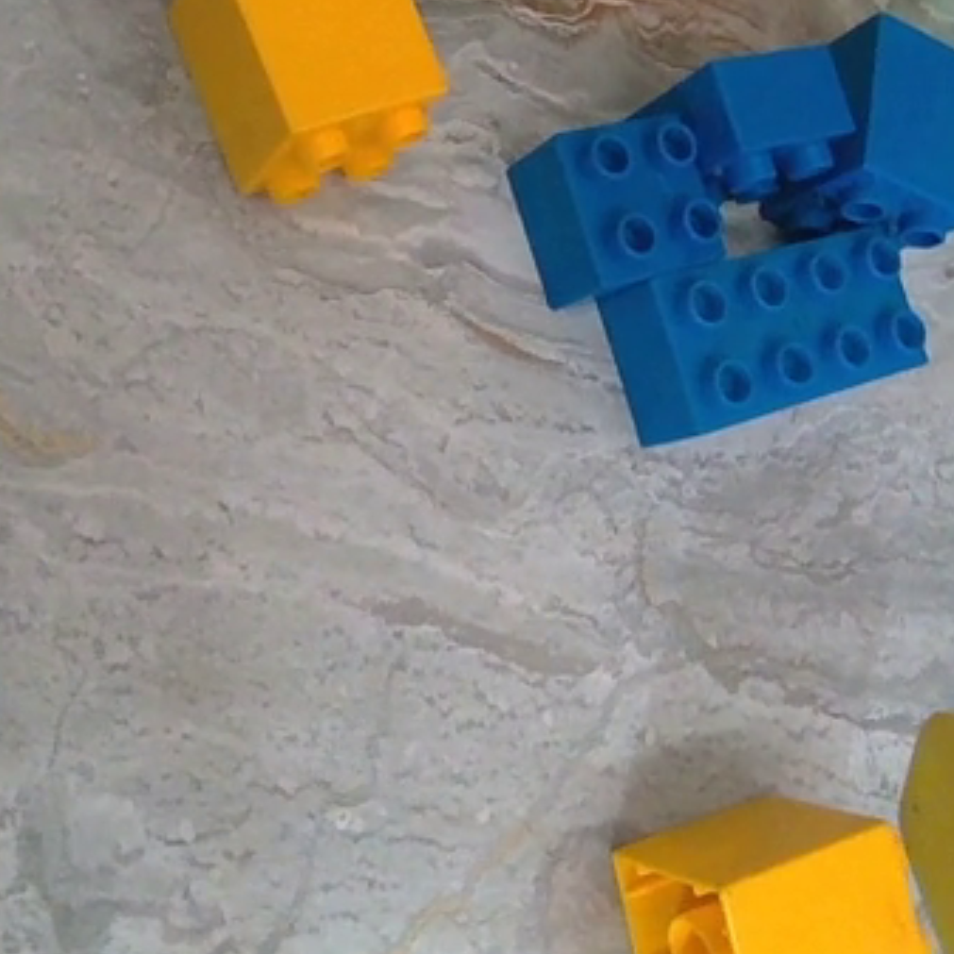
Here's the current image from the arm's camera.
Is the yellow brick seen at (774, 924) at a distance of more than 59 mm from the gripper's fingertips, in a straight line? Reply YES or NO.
YES
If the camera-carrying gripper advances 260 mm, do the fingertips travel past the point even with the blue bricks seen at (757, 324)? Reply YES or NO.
YES
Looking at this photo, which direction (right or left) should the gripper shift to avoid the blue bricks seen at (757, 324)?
left
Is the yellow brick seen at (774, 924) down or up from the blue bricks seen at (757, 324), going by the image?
down
